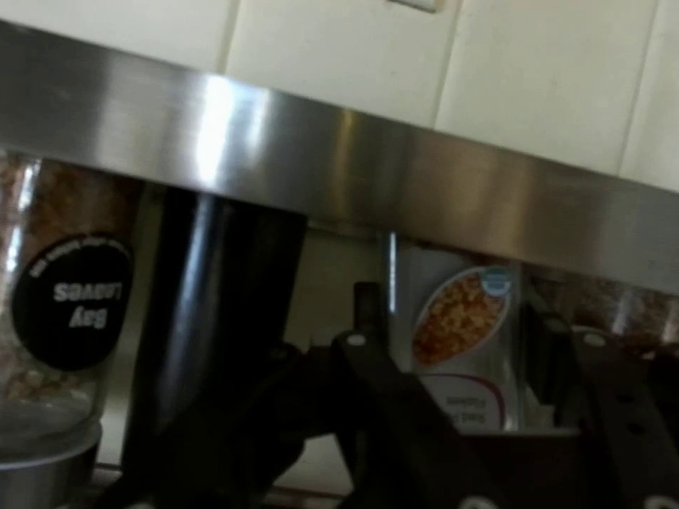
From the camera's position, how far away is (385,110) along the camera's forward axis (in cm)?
20.1

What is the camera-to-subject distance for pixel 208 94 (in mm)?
108

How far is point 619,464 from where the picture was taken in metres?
0.076

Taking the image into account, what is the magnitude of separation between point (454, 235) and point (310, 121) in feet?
0.133

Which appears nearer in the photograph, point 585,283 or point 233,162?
point 233,162

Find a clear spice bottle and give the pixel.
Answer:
(463, 319)

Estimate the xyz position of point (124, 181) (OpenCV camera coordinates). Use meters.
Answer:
(-0.049, -0.017, 0.118)

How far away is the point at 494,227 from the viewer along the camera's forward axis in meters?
0.118

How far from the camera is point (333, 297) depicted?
0.202 m

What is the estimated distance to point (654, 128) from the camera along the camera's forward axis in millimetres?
216

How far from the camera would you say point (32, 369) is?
110 mm

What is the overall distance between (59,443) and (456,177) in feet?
0.351

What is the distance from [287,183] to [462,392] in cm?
7.4

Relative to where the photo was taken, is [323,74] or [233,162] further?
[323,74]

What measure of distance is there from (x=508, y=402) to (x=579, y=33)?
0.157 m

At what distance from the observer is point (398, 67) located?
20.1 centimetres

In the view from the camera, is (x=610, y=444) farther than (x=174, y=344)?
No

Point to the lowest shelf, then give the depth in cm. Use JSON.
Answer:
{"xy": [327, 152], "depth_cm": 11.2}

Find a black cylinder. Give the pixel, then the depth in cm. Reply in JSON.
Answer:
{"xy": [211, 282], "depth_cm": 13.0}

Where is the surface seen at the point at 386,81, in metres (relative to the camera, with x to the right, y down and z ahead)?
(0.018, -0.067, 0.201)
